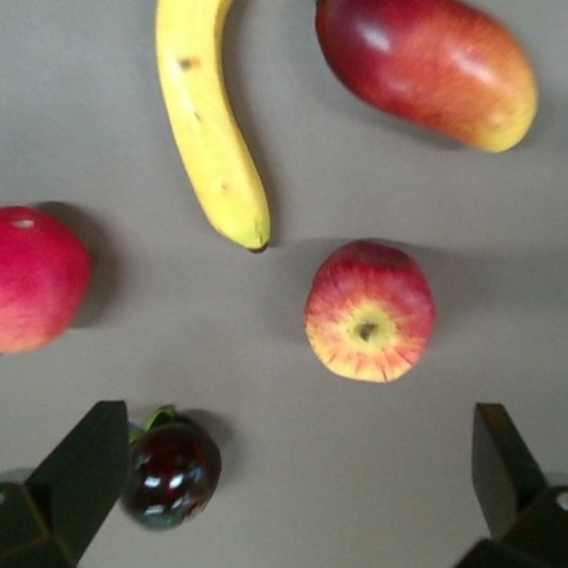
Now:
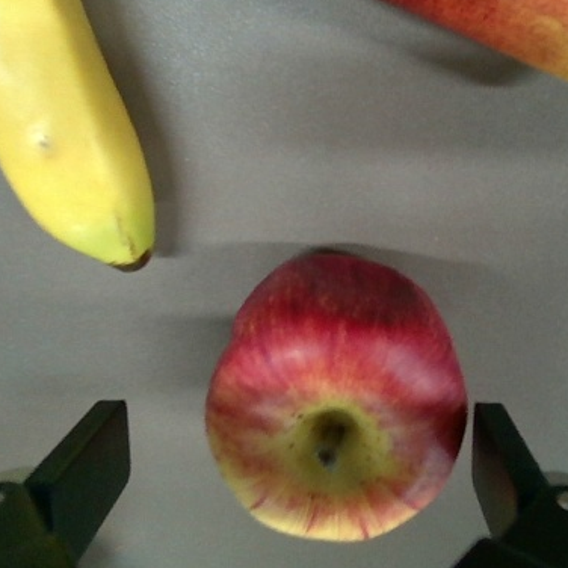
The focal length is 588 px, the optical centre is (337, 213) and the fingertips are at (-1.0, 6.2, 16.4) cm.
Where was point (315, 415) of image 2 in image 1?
[359, 316]
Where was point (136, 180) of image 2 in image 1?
[264, 204]
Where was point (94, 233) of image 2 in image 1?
[243, 231]
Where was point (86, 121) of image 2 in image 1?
[242, 174]
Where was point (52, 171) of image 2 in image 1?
[225, 200]
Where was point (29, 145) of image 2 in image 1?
[216, 187]
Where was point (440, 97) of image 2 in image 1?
[421, 157]
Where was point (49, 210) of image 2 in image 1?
[222, 219]
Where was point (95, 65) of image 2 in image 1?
[244, 147]
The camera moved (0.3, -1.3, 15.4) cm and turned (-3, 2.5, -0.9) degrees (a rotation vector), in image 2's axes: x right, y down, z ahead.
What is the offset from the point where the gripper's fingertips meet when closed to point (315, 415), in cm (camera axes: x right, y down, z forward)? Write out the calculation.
Match in image 1: (359, 316)
Lens distortion: small
Corrected for the turn = (359, 316) rotated by (3, -2.5, 0.9) degrees = (332, 285)
Disparity in y = 285 - 415 = -130 px
Pixels from centre = 285 - 213 = 72 px
Depth = (focal length * move down - pixels from centre * move ahead) / disparity = (588 * (-1.3) - 72 * 15.4) / (-130) = (-764.4 - 1108.8) / (-130) = -1873.2 / (-130) = 14.4 cm
Right of the camera = (x - centre x) * depth / focal length = (315 - 337) * 14.4 / 588 = -0.5 cm
Down from the camera = (y - centre y) * depth / focal length = (415 - 213) * 14.4 / 588 = 4.9 cm
Offset = (right, down, depth) - fingertips = (-0.5, 4.9, 14.4) - (-1.0, 6.2, 16.4) = (0.5, -1.3, -2.0) cm
Between the fingers? maybe
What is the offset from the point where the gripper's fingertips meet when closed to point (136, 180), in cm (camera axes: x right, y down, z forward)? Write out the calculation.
Match in image 1: (264, 204)
Lens distortion: small
Corrected for the turn = (264, 204) rotated by (3, -2.5, 0.9) degrees = (238, 172)
Disparity in x = 238 - 136 = 102 px
Pixels from centre = 238 - 337 = -99 px
Depth = (focal length * move right - pixels from centre * move ahead) / disparity = (588 * 0.3 - (-99) * 15.4) / 102 = (176.4 - (-1524.6)) / 102 = 1701 / 102 = 16.7 cm
Right of the camera = (x - centre x) * depth / focal length = (136 - 337) * 16.7 / 588 = -5.7 cm
Down from the camera = (y - centre y) * depth / focal length = (180 - 213) * 16.7 / 588 = -0.9 cm
Offset = (right, down, depth) - fingertips = (-5.7, -0.9, 16.7) - (-1.0, 6.2, 16.4) = (-4.7, -7.1, 0.3) cm
Between the fingers? no
